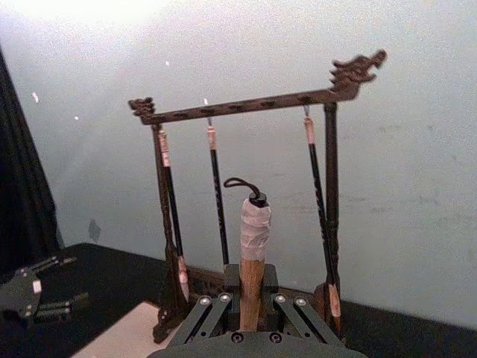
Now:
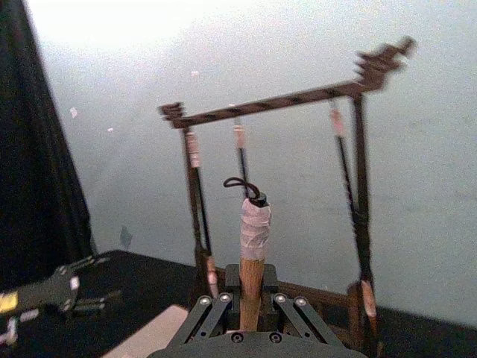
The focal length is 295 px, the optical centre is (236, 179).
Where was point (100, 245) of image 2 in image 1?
[66, 238]
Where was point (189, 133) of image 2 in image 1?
[161, 130]
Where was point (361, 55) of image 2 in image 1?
[337, 64]
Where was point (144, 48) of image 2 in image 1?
[112, 33]
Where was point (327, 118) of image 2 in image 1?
[300, 118]
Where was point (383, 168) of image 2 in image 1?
[352, 170]
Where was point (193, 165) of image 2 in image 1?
[165, 163]
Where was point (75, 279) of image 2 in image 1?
[37, 282]
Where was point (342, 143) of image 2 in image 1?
[314, 149]
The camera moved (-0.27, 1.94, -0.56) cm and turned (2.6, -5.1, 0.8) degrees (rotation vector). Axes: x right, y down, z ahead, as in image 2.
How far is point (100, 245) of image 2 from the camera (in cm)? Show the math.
Same point in image 1: (66, 238)
Lens distortion: small
Without the rotation = (66, 238) rotated by (-2.6, 5.1, -0.8) degrees = (99, 251)
Shift in y = 251 - 245 = 6 px, too small to triangulate
Depth by eye ≈ 102.7 cm
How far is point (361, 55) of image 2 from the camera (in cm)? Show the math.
Same point in image 1: (337, 64)
Lens distortion: small
Without the rotation = (337, 64) rotated by (-2.6, 5.1, -0.8) degrees = (364, 74)
Shift in y = 74 - 55 = 19 px
Pixels from centre = 74 - 179 = -105 px
Depth = (focal length × move down - pixels from centre × move ahead) / shift = (295 × 1.94 - (-105) × (-0.56)) / 19 = (572.3 - 58.8) / 19 = 513.5 / 19 = 27.0 cm
